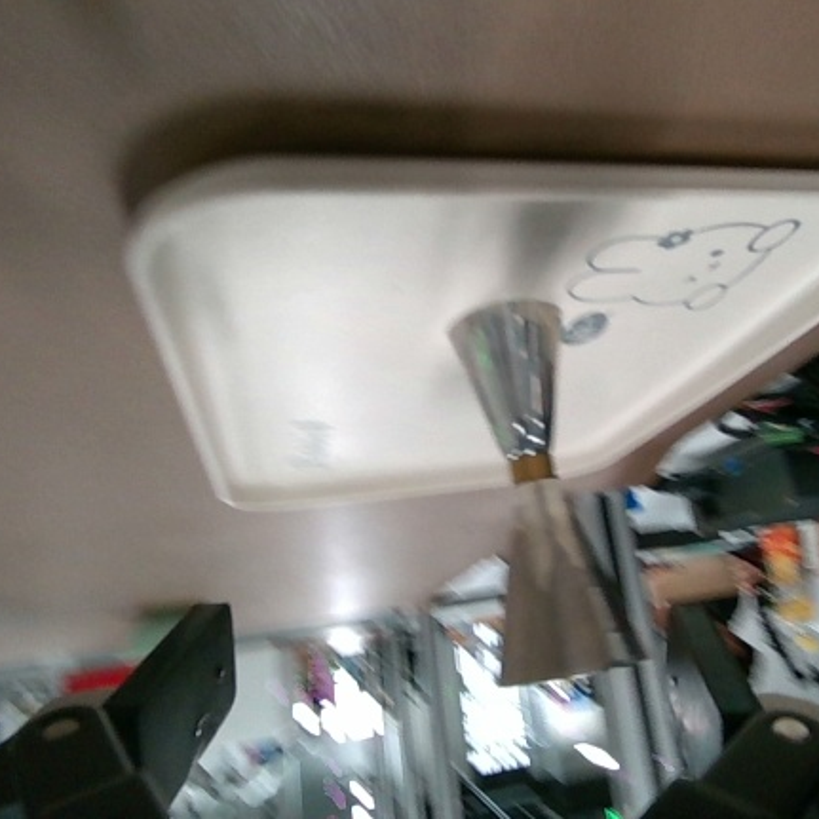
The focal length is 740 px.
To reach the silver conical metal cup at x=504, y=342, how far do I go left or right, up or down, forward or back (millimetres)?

right 13, up 64, forward 88

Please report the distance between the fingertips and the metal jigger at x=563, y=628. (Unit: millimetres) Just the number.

50

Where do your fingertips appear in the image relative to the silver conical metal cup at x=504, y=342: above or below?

below

